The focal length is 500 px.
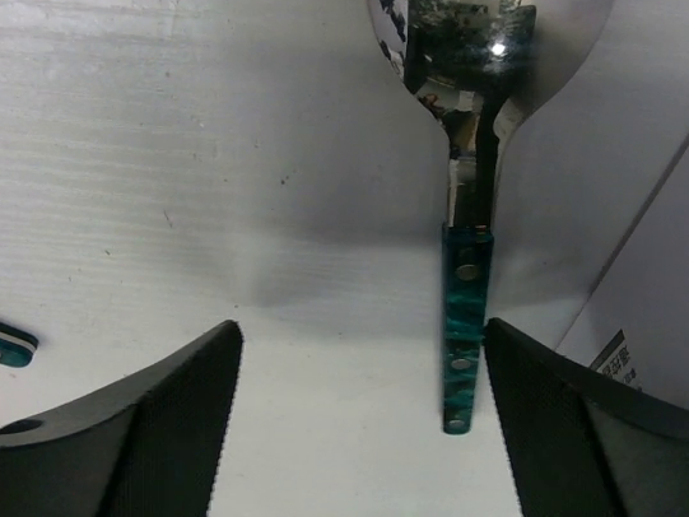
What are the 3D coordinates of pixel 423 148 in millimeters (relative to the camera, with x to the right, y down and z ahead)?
(18, -25, 113)

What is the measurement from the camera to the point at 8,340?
0.170 m

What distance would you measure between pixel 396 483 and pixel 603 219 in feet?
0.644

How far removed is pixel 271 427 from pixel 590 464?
0.167m

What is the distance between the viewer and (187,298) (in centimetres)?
15.7

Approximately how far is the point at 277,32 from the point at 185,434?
82 mm

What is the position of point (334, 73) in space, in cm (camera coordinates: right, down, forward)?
(-0.2, -3.8, 10.1)

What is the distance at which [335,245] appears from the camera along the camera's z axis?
0.451 ft

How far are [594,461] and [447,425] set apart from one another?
0.424ft

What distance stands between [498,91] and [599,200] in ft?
0.167

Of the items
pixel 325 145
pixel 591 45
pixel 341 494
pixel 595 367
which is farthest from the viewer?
pixel 341 494

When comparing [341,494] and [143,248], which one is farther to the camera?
[341,494]

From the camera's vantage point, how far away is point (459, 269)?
127mm

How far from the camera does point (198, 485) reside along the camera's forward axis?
0.110 meters

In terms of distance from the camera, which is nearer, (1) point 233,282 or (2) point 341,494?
(1) point 233,282

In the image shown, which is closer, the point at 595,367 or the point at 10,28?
the point at 10,28

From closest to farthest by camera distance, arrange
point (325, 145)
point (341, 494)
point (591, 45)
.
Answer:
point (591, 45) → point (325, 145) → point (341, 494)

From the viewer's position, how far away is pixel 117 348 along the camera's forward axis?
7.11 inches

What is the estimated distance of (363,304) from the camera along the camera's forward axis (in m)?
0.156

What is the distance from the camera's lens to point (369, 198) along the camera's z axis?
125 mm

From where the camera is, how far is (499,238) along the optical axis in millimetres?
133

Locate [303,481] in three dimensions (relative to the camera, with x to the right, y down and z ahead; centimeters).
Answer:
(-2.2, 12.1, 27.1)

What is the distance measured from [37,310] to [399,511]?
234 mm
